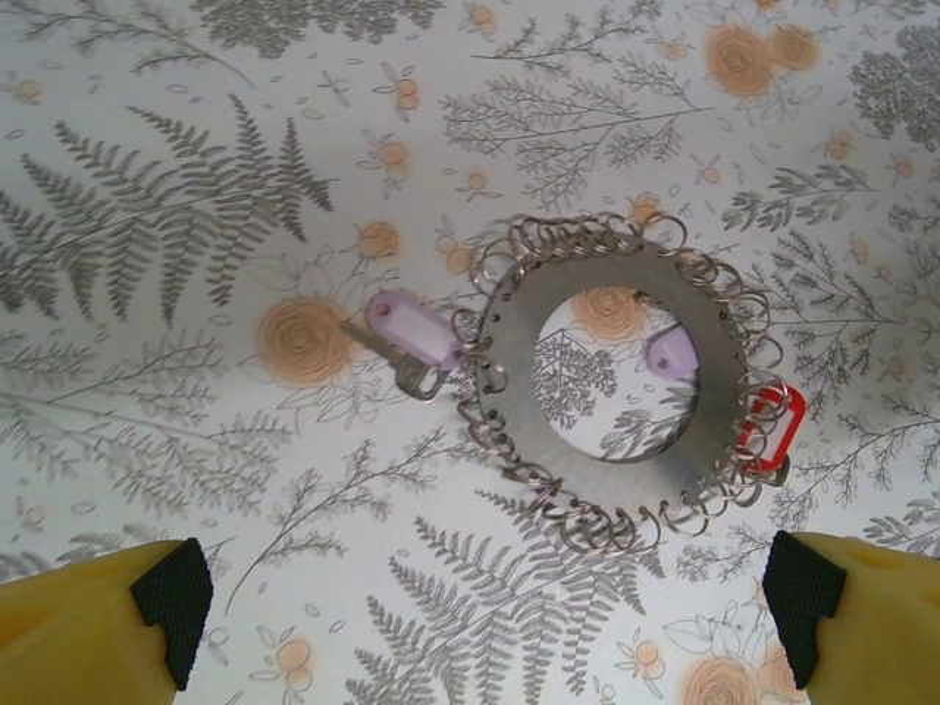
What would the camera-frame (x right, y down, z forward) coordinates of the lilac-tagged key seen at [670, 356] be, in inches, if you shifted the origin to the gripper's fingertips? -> (3.8, -1.3, 7.5)
